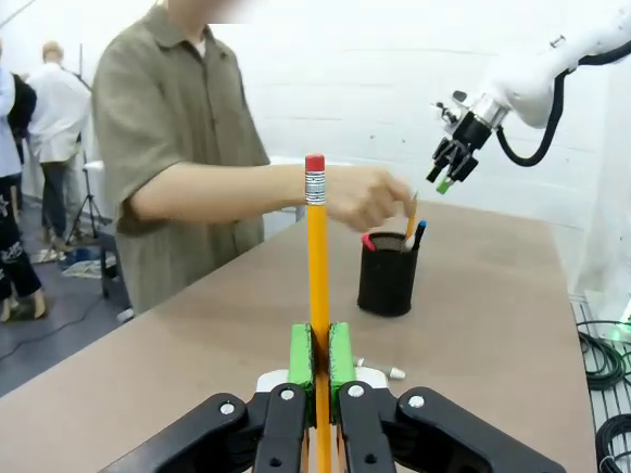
In terms of distance from the camera, by what margin does point [207, 269] exceed point [269, 435] (m)? Roughly is fine. Answer: 0.6 m
What's the straight distance from point [369, 463] over to point [366, 133] (m)? Roughly is fine. Answer: 2.1 m
Tell me the distance from the viewpoint to point [366, 133]. Measure in m. Roughly is fine. Answer: 2.1 m
How far into the scene is point [447, 67], counting from the camera (m)? Roughly is fine. Answer: 1.8 m
How far from the camera would you say point [264, 104] is (m)? Roughly is fine. Answer: 2.3 m
What is the depth value of point [224, 32] (m)? Roughly is fine. Answer: 2.2 m
distance from point [447, 67] to point [269, 435] (m)? Roughly is fine. Answer: 2.0 m
